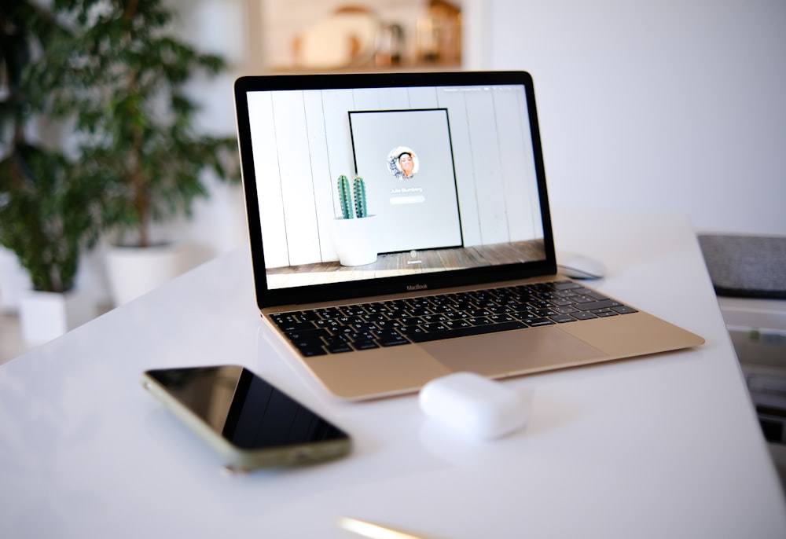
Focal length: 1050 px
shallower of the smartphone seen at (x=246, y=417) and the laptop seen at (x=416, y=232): The smartphone
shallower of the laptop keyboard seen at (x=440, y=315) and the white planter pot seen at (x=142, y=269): The laptop keyboard
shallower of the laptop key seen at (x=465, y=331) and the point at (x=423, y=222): The laptop key seen at (x=465, y=331)
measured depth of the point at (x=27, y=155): 222.7 centimeters
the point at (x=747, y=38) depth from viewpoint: 202.5 centimeters
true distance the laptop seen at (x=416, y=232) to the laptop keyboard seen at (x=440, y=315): 12.5 centimeters
